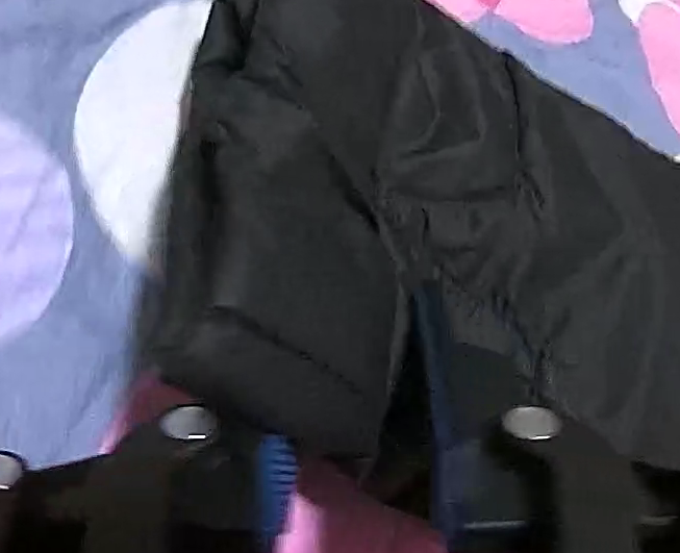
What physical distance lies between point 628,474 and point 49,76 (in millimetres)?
133

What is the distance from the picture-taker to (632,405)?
0.522 ft

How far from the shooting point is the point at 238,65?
0.454 feet

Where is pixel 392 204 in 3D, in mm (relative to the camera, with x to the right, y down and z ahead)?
(12, -16, 143)

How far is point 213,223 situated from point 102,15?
7.3 cm

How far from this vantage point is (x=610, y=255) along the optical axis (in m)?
0.18

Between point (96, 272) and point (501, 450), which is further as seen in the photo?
point (96, 272)

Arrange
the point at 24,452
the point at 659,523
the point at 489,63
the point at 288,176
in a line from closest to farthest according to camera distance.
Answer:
the point at 659,523 < the point at 24,452 < the point at 288,176 < the point at 489,63

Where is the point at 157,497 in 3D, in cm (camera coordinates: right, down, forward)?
(-2.1, 2.6, 7.0)

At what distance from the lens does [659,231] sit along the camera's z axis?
0.632 feet

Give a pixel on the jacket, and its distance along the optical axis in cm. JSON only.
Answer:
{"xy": [521, 221], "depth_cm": 16.6}

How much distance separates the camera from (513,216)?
16.5 cm

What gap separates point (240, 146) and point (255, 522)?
0.238 feet

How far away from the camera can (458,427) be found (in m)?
0.09

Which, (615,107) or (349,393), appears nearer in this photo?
(349,393)

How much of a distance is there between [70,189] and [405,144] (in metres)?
0.08

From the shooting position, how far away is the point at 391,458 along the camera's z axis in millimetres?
107

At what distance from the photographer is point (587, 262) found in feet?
0.56
